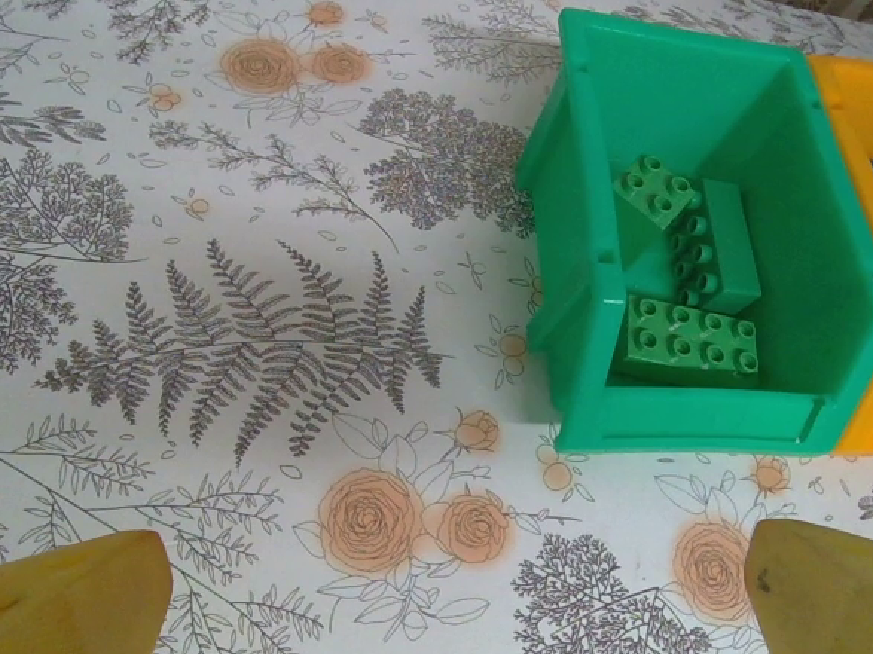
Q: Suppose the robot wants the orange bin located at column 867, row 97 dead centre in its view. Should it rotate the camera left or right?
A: right
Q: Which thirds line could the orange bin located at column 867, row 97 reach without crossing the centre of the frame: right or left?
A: right
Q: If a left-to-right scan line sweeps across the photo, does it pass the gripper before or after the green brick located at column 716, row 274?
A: before
